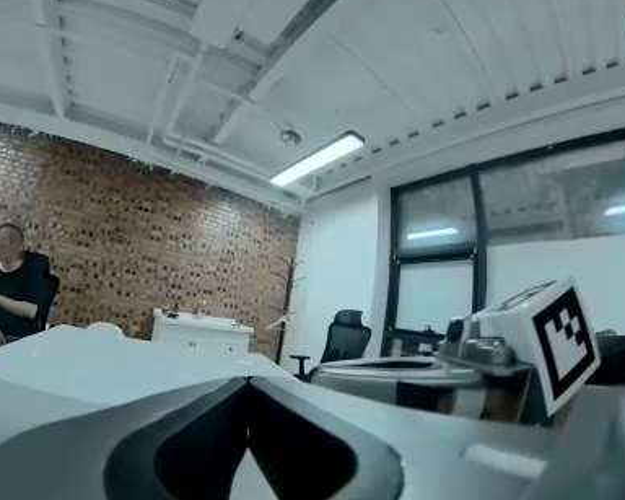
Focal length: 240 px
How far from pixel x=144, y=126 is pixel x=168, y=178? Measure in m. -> Approx. 0.71 m.
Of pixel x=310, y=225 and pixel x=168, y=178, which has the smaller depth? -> Pixel x=168, y=178.
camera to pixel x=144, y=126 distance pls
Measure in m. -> Approx. 2.27 m.
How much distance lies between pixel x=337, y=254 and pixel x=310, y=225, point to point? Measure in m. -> Approx. 0.72 m.
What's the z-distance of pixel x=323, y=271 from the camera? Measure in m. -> Approx. 3.17 m.
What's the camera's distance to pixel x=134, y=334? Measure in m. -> Approx. 2.07 m.
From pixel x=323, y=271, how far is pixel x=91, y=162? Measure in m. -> Approx. 3.04 m.
